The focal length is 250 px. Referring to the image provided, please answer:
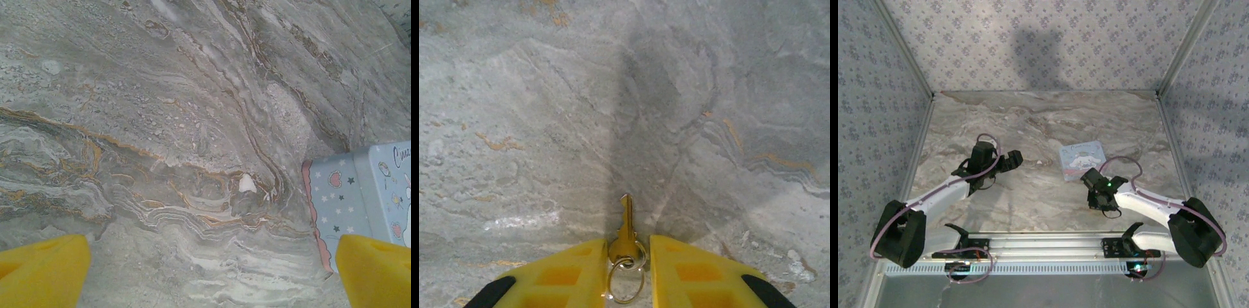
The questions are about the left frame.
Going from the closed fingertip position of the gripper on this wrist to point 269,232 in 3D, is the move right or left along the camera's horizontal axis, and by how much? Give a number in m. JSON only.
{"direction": "right", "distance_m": 0.057}

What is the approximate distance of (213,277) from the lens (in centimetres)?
19.8

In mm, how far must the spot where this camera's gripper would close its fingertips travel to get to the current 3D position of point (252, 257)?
147

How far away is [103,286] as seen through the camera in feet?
0.51

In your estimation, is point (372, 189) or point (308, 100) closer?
point (372, 189)

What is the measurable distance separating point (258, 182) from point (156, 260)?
4.73 inches

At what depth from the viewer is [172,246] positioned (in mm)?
185

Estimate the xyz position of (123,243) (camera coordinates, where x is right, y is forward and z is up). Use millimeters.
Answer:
(-57, 167, -59)

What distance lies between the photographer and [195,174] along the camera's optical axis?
20.9 cm

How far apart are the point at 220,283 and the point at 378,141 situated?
0.37 metres

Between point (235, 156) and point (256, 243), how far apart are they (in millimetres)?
82

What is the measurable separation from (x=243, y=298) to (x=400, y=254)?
0.547 ft

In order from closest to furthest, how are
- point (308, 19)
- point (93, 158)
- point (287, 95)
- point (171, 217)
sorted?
point (93, 158), point (171, 217), point (287, 95), point (308, 19)

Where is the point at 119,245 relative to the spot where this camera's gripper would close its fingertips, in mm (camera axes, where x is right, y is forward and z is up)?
(-60, 73, -25)

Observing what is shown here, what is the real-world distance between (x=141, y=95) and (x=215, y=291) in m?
0.16

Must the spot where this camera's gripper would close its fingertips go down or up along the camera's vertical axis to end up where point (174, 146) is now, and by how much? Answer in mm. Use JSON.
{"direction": "up", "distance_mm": 42}

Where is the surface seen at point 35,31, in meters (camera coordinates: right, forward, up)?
(-0.114, 0.164, 0.081)

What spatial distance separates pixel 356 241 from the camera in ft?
0.27

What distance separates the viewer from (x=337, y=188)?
0.825 feet

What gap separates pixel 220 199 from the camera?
0.711ft

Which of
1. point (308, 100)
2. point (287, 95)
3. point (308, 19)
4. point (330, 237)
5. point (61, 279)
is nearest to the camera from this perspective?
point (61, 279)

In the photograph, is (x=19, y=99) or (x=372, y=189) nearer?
(x=19, y=99)

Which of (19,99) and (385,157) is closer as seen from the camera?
(19,99)

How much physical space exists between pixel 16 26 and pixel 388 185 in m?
0.32

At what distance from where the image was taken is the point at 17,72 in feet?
0.51

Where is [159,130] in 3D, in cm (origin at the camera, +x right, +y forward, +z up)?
(-3.9, 19.9, 1.9)

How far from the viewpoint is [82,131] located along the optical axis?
0.550 feet
